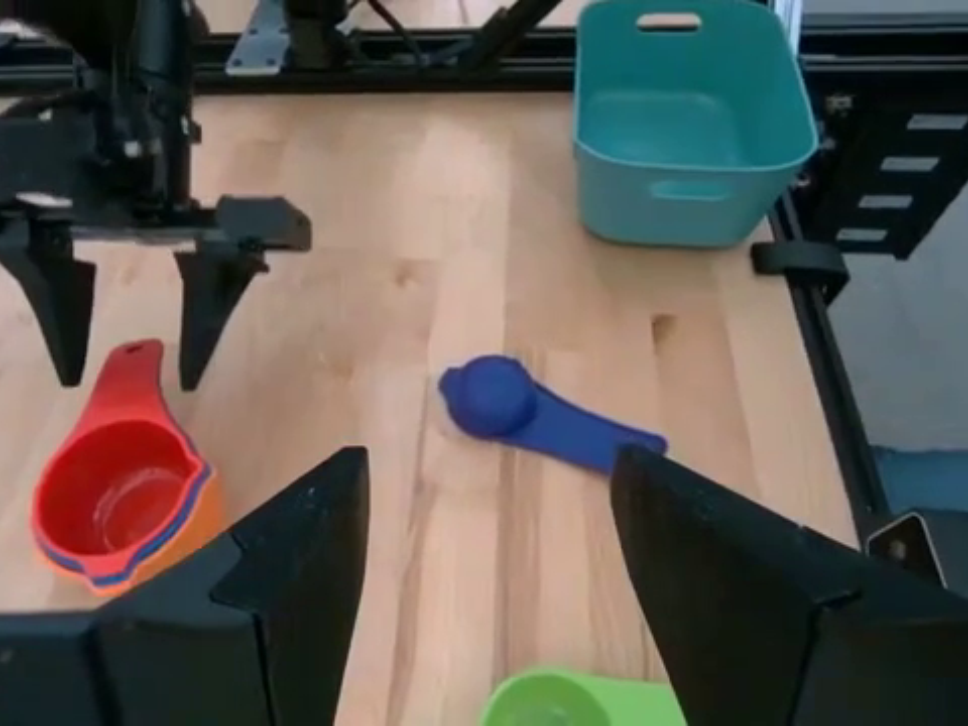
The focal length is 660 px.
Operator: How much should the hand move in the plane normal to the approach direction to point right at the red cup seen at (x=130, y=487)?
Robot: The gripper should go 17.2cm to the left and 12.2cm down.
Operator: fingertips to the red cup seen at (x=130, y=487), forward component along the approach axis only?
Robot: Around 20.8cm forward.
